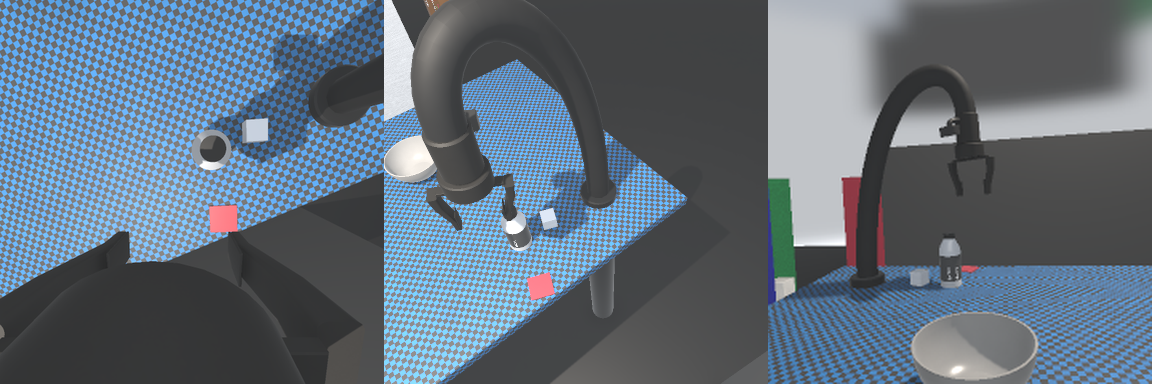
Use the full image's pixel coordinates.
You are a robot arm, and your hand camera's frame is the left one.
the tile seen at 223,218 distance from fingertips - 22.4 centimeters
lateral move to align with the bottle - right: 3.2 centimeters
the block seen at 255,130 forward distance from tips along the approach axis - 17.5 centimeters
